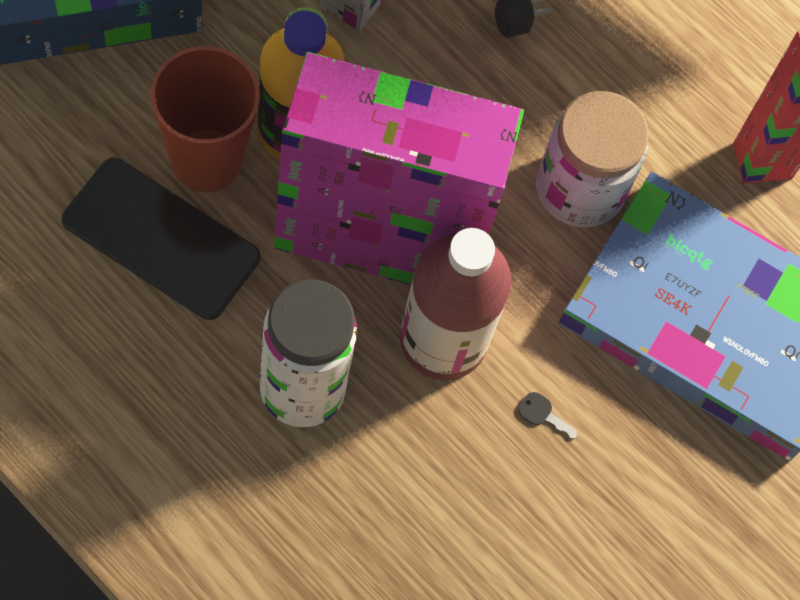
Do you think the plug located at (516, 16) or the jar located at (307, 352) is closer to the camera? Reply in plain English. The jar sits closer.
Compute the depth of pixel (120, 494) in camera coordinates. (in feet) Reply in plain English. I'd estimate 4.5ft.
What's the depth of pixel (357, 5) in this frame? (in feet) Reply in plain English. Around 4.9ft.
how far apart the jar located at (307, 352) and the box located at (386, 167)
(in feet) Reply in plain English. I'd say 0.4ft.
